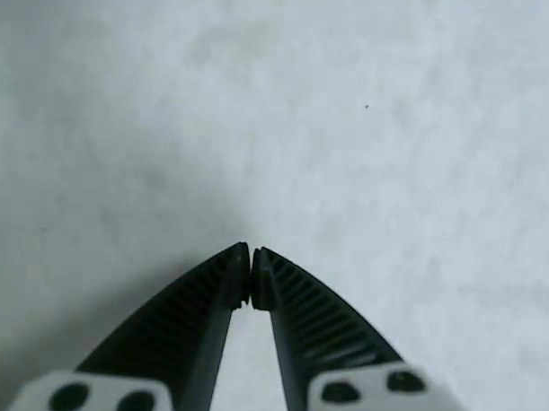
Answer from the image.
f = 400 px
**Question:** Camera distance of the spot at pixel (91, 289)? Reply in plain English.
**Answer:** Seen from the camera, the spot at pixel (91, 289) lies at a depth of 12.4 centimeters.

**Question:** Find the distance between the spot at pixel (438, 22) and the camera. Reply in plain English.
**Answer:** The estimated depth of the spot at pixel (438, 22) from the camera is 14.7 centimeters.

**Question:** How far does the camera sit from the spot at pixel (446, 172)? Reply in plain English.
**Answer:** Along the camera's viewing axis, the spot at pixel (446, 172) is 14.5 centimeters out.

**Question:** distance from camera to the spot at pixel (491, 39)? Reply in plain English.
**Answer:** The distance between the camera and the spot at pixel (491, 39) comes out to 15.1 centimeters.

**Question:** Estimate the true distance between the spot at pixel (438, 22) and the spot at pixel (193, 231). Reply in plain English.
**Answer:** A string stretched from the spot at pixel (438, 22) to the spot at pixel (193, 231) would measure 11.5 centimeters.

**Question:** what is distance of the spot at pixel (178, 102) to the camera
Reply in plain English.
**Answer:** The spot at pixel (178, 102) is at a depth of 13.1 centimeters.

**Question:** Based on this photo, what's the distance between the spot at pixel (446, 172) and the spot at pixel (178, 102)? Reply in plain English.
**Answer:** As the crow flies, the spot at pixel (446, 172) to the spot at pixel (178, 102) is 9.6 centimeters.

